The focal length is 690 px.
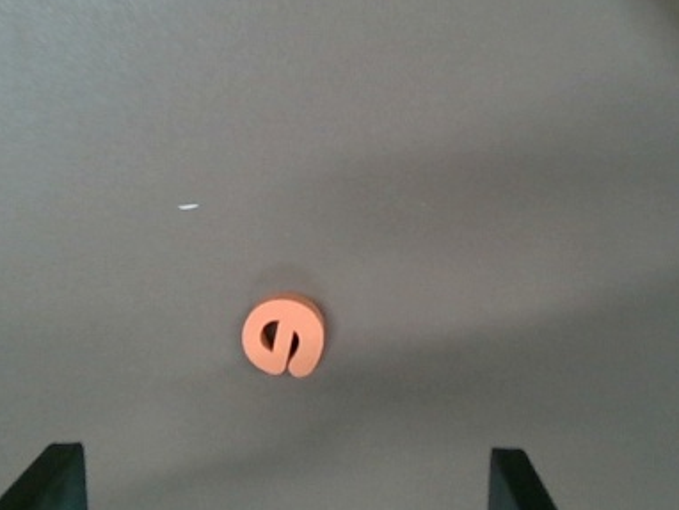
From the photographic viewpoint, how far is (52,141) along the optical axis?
0.686 feet

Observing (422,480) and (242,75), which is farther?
(422,480)

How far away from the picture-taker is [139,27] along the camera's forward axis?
0.200m

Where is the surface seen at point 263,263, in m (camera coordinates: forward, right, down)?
(0.218, -0.024, 0.003)

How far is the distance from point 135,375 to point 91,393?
0.017 metres

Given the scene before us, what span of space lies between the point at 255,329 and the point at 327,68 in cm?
8.3

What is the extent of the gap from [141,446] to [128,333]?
4.0 cm

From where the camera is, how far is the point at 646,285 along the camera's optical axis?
0.218 metres

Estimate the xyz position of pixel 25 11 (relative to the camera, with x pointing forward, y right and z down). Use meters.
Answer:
(0.200, -0.093, -0.072)

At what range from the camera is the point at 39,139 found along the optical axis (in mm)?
209

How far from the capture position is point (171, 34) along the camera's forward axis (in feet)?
0.658

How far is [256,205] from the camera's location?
0.213 metres

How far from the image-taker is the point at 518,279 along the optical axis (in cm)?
21.8

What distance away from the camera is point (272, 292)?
0.724 feet

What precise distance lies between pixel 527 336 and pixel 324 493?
8.6cm

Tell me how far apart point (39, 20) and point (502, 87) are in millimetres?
139

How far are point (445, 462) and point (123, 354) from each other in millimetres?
113

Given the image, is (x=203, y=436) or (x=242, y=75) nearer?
(x=242, y=75)

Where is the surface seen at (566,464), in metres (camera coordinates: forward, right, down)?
(0.234, 0.076, 0.070)

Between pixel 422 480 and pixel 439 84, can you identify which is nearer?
pixel 439 84

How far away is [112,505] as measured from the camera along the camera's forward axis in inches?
9.45
